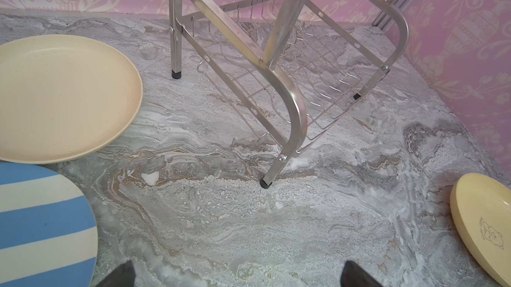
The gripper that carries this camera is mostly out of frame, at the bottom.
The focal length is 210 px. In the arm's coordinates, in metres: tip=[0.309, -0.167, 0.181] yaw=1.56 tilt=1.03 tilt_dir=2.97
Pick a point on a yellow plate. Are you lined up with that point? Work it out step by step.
Yellow plate: pixel (46, 97)
Spot straight below the gripper: (196, 284)
Offset right in the image ≈ -0.220 m
Offset up in the image ≈ 0.207 m
Image right, in the arm's axes = (cos(yaw), sin(yaw)) = (cos(1.56), sin(1.56)) = (0.011, 1.000)
Image up, in the arm's axes = (-sin(yaw), cos(yaw)) = (-1.000, 0.011)
Move = offset right × image right + offset up × image up = -0.220 × (0.011, 1.000) + 0.207 × (-1.000, 0.011) = (-0.209, -0.218) m
Target = tip + move = (0.309, -0.167) + (-0.209, -0.218) = (0.100, -0.385) m
Distance to move = √((-0.209)² + (-0.218)²) = 0.302 m
Lined up (within 0.02 m)? 0.302 ≥ 0.02, so no
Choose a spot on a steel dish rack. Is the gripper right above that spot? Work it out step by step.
Steel dish rack: pixel (262, 72)
Spot straight below the gripper: (196, 284)
Offset right in the image ≈ 0.034 m
Offset up in the image ≈ 0.164 m
Image right, in the arm's axes = (cos(yaw), sin(yaw)) = (cos(1.56), sin(1.56)) = (0.011, 1.000)
Image up, in the arm's axes = (-sin(yaw), cos(yaw)) = (-1.000, 0.011)
Move = offset right × image right + offset up × image up = 0.034 × (0.011, 1.000) + 0.164 × (-1.000, 0.011) = (-0.164, 0.036) m
Target = tip + move = (0.309, -0.167) + (-0.164, 0.036) = (0.145, -0.131) m
Distance to move = √((-0.164)² + 0.036²) = 0.168 m
Lined up (within 0.02 m)? 0.168 ≥ 0.02, so no
